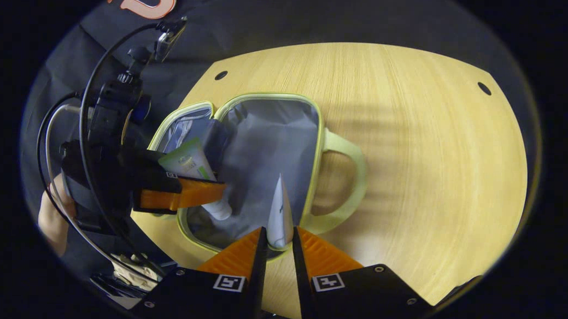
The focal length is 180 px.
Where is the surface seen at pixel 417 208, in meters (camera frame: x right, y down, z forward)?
(0.215, 0.089, 0.209)

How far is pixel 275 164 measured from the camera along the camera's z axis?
315 millimetres

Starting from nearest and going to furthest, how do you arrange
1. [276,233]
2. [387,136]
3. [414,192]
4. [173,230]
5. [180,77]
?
[276,233]
[414,192]
[387,136]
[173,230]
[180,77]

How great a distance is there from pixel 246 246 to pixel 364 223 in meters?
0.199

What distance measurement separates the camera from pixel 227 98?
0.463 metres

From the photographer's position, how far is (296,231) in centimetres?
13.5

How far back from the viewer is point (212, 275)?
64 millimetres

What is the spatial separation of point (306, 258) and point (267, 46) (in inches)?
25.82

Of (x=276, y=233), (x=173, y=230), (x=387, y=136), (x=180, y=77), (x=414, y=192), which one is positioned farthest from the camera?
(x=180, y=77)

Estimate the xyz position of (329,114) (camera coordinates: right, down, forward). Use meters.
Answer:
(0.092, -0.100, 0.329)

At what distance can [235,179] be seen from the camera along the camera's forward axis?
1.071 feet

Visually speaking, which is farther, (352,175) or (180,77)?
(180,77)

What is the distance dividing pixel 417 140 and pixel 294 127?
23.9 centimetres

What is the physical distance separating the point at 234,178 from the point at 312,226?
189mm

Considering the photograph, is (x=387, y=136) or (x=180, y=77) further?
(x=180, y=77)

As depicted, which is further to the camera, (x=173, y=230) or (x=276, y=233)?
(x=173, y=230)

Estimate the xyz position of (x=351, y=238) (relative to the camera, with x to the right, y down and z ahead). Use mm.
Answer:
(105, 138, 229)

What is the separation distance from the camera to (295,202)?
0.271 metres

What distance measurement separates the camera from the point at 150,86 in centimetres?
58.1

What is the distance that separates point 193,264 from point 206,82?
660mm

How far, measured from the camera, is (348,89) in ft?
1.110

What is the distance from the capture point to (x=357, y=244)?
0.223 metres

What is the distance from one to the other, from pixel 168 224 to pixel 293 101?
1.417 ft
